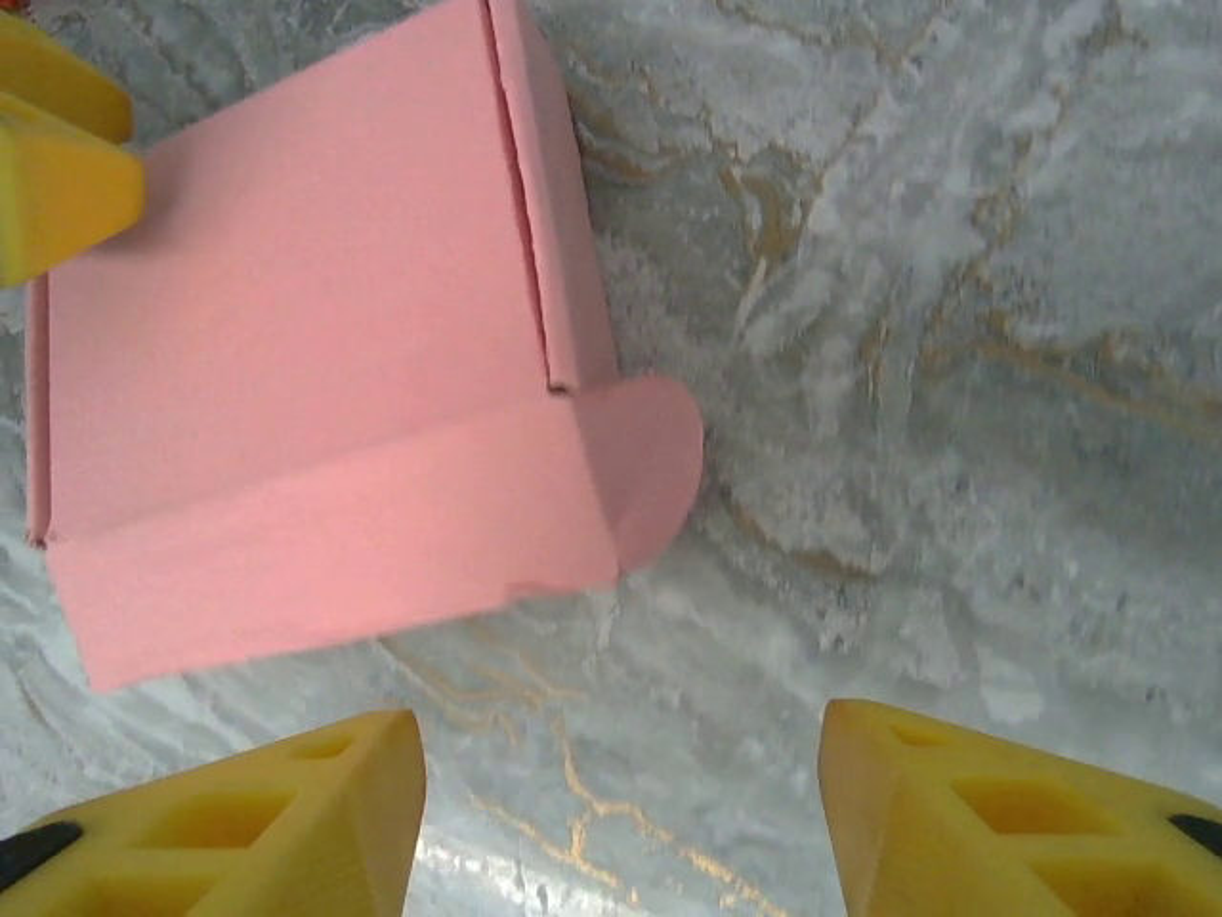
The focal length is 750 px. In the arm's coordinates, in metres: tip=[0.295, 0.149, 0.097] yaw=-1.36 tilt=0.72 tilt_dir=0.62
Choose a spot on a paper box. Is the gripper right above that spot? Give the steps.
Paper box: at (333, 409)
Spot straight below the gripper: (740, 683)
Gap right in the image ≈ -0.079 m
Gap up in the image ≈ 0.062 m
Image right, in the arm's axes = (cos(yaw), sin(yaw)) = (cos(-1.36), sin(-1.36)) = (0.209, -0.978)
Image up, in the arm's axes = (-sin(yaw), cos(yaw)) = (0.978, 0.209)
Move = gap right × image right + gap up × image up = -0.079 × (0.209, -0.978) + 0.062 × (0.978, 0.209) = (0.044, 0.090) m
Goal = tip + move = (0.295, 0.149) + (0.044, 0.090) = (0.339, 0.239) m
Length of the move = √(0.044² + 0.090²) = 0.100 m
Lined up (within 0.02 m)? 0.100 ≥ 0.02, so no
